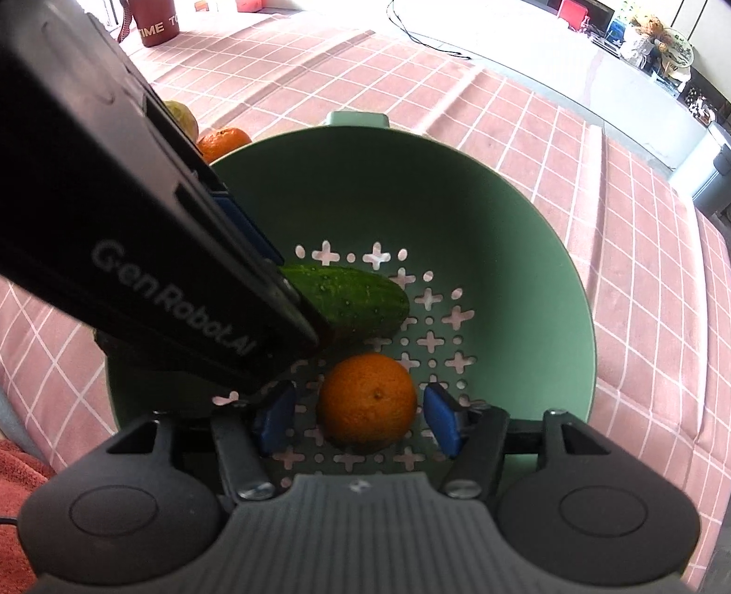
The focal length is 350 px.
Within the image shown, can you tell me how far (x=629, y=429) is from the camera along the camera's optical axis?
0.18 m

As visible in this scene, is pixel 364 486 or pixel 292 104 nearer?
pixel 364 486

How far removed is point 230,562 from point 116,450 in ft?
0.14

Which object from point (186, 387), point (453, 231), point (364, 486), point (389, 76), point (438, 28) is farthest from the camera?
point (438, 28)

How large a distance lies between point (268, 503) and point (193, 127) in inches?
10.73

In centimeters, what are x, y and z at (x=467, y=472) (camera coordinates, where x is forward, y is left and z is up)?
(6.0, -2.0, -3.4)

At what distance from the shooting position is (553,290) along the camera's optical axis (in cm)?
14.0

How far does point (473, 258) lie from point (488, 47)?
1531 mm

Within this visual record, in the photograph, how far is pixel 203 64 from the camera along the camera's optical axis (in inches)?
13.35

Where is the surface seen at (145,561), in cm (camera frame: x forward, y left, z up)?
(3.3, 3.3, -3.9)

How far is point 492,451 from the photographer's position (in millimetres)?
69

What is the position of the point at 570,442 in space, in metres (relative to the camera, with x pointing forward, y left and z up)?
(0.071, -0.051, -0.036)

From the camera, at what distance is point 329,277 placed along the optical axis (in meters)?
0.15

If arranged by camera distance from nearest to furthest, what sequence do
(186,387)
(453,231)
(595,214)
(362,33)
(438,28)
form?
(186,387), (453,231), (595,214), (362,33), (438,28)

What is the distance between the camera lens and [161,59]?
0.36 metres

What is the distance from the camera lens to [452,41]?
4.022 feet

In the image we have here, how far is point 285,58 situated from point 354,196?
0.30 metres

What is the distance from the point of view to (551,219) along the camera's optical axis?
0.25 metres

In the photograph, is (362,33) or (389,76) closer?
(389,76)

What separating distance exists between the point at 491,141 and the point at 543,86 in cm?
133.0

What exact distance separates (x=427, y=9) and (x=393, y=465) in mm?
1684

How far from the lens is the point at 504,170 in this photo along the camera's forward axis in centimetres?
27.5

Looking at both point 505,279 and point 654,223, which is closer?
point 505,279
